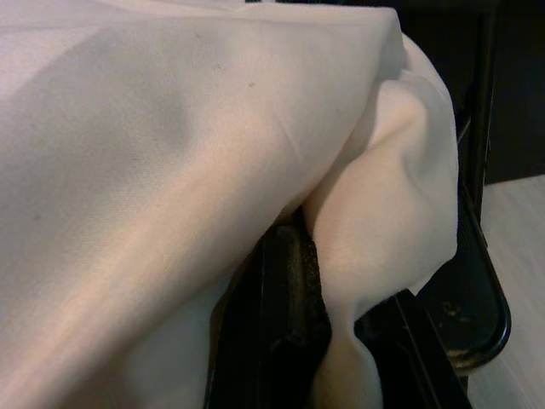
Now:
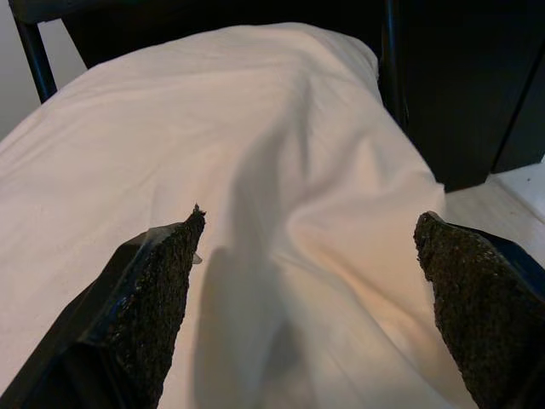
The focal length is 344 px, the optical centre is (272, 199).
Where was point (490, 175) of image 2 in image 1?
out of view
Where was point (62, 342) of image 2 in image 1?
on the gripper
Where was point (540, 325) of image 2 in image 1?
on the gripper
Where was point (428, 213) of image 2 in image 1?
on the gripper
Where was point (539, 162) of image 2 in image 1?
out of view
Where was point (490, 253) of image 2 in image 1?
on the gripper
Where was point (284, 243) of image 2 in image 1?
hidden
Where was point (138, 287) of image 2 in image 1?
on the gripper
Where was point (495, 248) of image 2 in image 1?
on the gripper
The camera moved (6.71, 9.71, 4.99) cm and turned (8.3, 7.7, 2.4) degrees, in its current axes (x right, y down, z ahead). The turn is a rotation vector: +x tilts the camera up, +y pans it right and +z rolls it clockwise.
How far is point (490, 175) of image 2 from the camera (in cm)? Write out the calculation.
Match in image 1: out of view, so can't triangulate
Depth: about 89.3 cm
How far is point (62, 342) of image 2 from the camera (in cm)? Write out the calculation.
Match in image 1: it moves with the camera, so can't triangulate
Depth: about 5.8 cm
